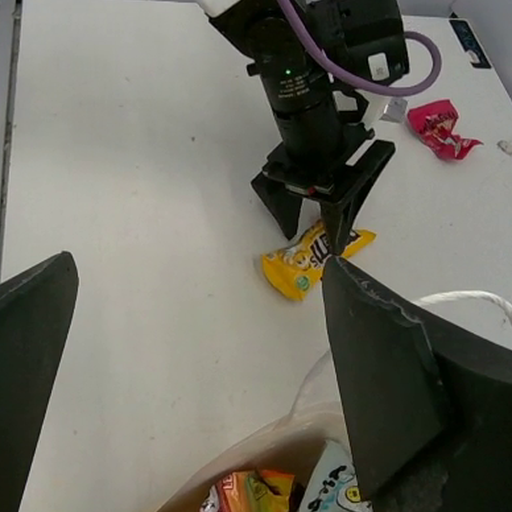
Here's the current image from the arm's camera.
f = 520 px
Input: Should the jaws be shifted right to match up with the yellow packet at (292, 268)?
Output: yep
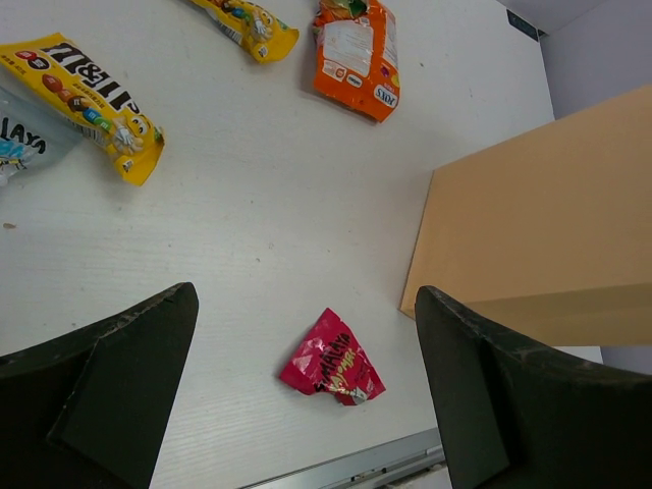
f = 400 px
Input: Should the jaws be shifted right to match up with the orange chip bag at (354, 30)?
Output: yep
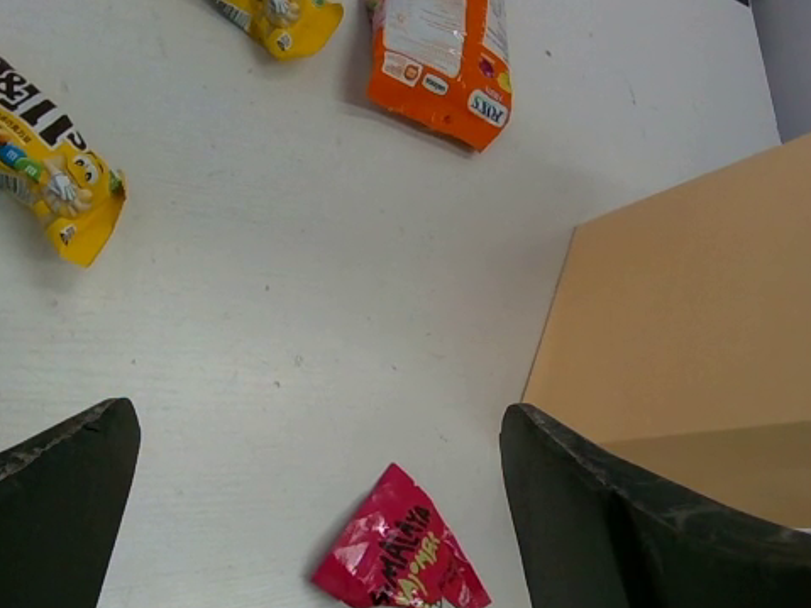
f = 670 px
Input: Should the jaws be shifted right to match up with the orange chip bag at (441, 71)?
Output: yep
